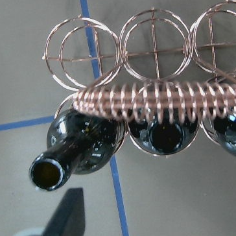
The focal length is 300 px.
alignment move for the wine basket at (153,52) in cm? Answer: 1.0 centimeters to the left, 7.4 centimeters up
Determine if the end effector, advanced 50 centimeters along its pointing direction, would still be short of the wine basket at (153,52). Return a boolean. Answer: false
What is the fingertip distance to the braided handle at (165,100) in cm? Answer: 5.4 centimeters
